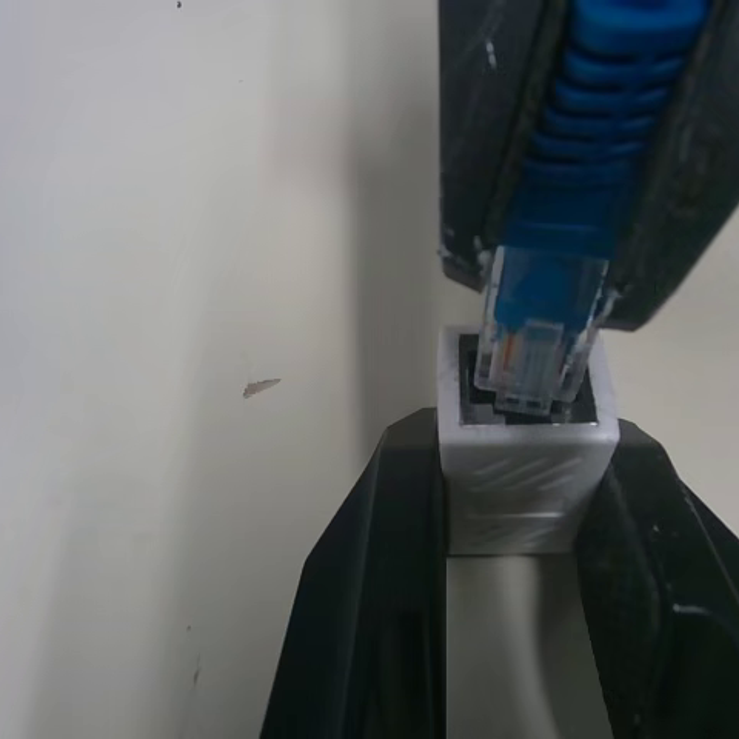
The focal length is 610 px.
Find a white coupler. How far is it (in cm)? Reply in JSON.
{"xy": [527, 464], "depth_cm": 7.3}
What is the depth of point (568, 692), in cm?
8.4
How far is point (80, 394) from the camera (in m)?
0.107
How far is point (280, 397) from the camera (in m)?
0.107
